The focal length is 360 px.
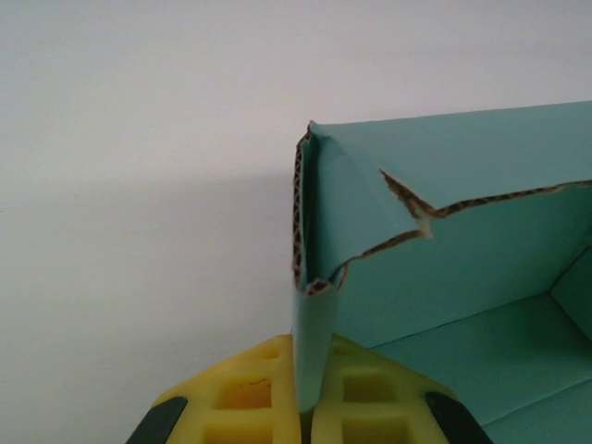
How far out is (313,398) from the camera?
6.2cm

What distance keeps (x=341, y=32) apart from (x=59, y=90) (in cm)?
24.1

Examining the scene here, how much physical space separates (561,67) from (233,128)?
1.047 ft

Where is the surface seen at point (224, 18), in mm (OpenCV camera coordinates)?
(-63, -186, 331)

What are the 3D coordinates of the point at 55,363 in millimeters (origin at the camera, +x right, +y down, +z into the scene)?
(-96, 57, 144)

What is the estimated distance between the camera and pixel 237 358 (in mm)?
78

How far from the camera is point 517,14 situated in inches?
15.80

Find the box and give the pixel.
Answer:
(462,231)

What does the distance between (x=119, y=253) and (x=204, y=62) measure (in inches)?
7.03

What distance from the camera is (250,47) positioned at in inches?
12.02

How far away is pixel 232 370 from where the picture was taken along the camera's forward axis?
7.3 cm

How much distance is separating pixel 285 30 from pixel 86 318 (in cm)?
28.9

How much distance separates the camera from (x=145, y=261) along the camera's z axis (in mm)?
176

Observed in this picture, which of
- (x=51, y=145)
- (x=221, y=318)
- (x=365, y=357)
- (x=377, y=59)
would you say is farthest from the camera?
(x=377, y=59)

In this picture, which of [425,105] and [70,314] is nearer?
[70,314]

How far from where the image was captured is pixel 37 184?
0.197 meters

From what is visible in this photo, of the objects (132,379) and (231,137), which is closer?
(132,379)

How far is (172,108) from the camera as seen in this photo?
9.72 inches
